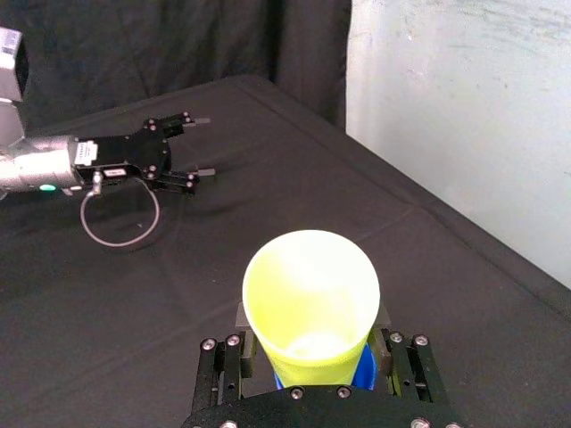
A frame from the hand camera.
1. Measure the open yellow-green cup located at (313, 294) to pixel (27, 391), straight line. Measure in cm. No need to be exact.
My estimate is 30 cm.
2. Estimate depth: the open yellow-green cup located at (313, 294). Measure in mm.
Estimated at 185 mm.
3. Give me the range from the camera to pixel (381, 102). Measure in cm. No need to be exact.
Pixel (381, 102) sits about 91 cm away.
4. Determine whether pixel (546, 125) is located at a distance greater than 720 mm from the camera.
no
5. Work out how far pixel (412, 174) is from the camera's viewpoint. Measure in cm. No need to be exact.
Around 90 cm.
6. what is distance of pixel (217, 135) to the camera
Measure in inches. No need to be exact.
That's 25 in.
